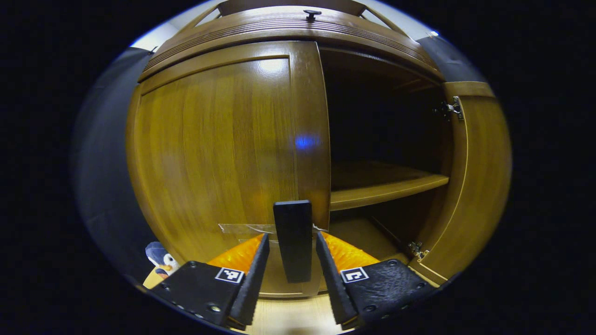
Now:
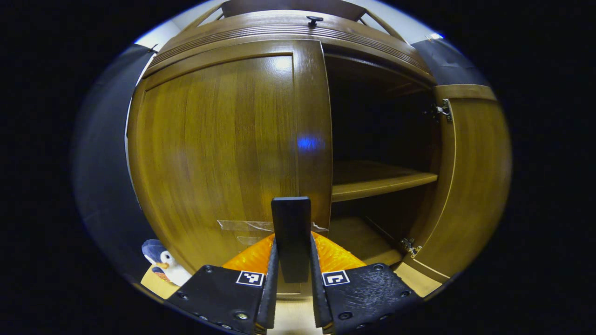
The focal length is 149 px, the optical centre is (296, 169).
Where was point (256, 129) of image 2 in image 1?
[252, 131]
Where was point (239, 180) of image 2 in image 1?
[236, 186]
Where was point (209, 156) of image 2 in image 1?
[204, 161]
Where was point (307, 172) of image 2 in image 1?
[309, 178]
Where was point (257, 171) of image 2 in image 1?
[254, 177]
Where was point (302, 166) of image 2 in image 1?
[304, 171]
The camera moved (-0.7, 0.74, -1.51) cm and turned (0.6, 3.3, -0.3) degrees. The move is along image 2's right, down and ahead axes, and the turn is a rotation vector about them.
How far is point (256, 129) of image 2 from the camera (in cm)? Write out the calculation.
In image 1: (252, 131)
Lens distortion: too large to triangulate
Estimated depth ≈ 13.8 cm
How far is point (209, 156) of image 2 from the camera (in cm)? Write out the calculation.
In image 1: (204, 161)
Lens distortion: too large to triangulate
Estimated depth ≈ 13.9 cm
